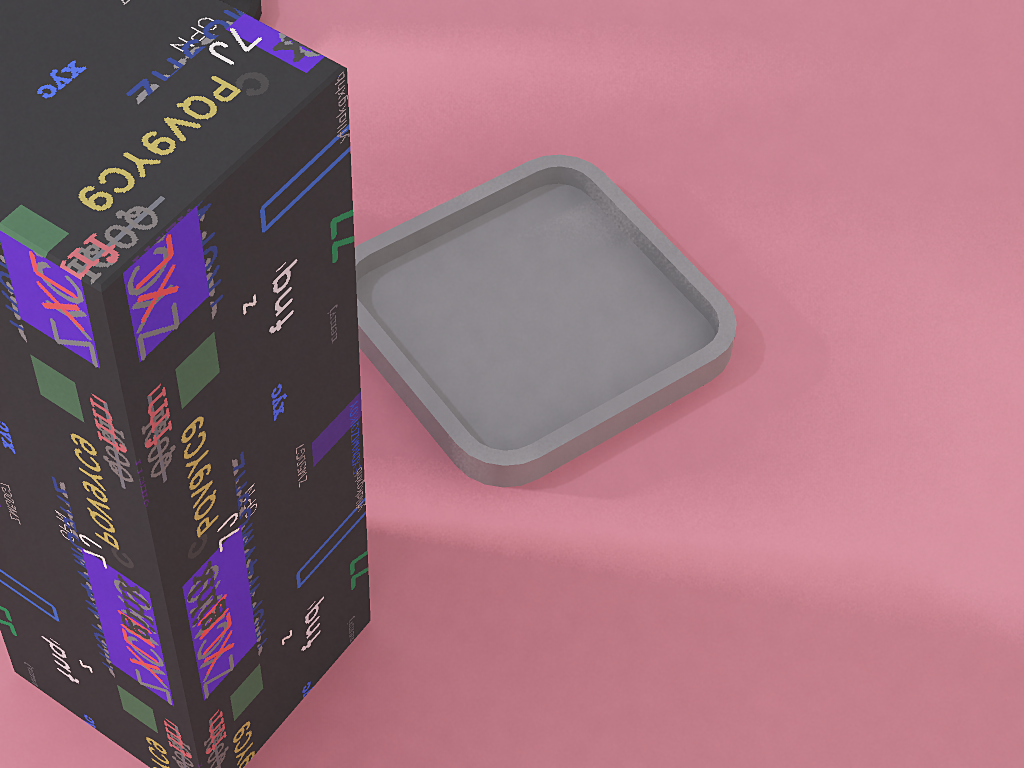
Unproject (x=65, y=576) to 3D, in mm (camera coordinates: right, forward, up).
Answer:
(-101, 443, -43)

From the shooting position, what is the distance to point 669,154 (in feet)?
2.105

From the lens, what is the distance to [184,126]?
35.6cm

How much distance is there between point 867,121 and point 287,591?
287mm

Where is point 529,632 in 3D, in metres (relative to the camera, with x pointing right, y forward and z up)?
(0.005, 0.533, -0.068)

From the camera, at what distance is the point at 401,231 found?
0.603 metres

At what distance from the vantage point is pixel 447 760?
0.509 meters

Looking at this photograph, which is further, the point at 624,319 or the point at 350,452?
the point at 624,319

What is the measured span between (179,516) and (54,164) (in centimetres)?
8.5

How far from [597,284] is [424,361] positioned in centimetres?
6.1

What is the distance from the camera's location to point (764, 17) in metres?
0.683

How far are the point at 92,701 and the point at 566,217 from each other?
0.720 ft

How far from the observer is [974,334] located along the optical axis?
1.972 feet

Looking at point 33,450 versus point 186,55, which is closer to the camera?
point 186,55

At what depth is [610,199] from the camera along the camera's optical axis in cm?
61.4

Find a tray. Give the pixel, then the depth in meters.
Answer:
[536, 319], 0.594 meters

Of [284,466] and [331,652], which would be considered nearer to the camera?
[284,466]

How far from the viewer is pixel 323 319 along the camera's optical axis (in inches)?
16.26
